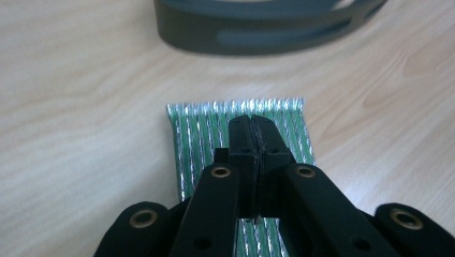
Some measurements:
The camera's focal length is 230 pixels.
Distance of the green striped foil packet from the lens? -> 158 millimetres
